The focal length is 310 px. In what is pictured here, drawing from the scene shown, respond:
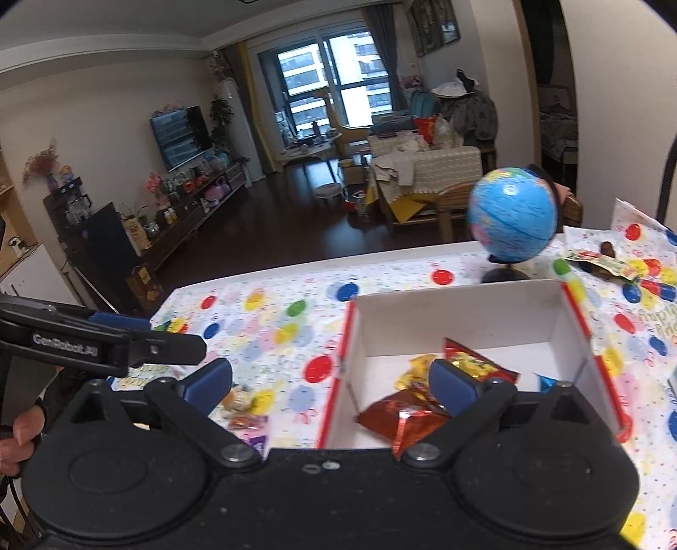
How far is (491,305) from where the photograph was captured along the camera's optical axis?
36.2 cm

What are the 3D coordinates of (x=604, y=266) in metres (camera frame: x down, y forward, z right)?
(-0.039, 0.405, 0.482)

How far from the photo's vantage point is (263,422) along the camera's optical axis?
1.309 ft

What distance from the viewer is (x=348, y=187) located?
121.44 inches

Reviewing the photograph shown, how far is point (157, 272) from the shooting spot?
2728 millimetres

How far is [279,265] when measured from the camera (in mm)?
2339

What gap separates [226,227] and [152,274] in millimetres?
1168

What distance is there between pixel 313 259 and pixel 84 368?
2.21m

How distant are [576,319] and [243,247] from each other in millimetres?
2724

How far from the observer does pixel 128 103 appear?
2.45 meters

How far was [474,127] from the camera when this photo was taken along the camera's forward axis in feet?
5.50

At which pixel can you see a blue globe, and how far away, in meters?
(512, 218), 0.358 meters

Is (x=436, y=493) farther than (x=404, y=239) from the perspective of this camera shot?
No

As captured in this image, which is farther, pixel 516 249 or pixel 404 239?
pixel 404 239

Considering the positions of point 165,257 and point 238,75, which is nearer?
point 165,257

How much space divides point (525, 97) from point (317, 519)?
91.07 inches

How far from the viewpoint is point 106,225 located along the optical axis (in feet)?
6.49

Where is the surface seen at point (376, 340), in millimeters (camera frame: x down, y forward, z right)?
(71, 429, 61)
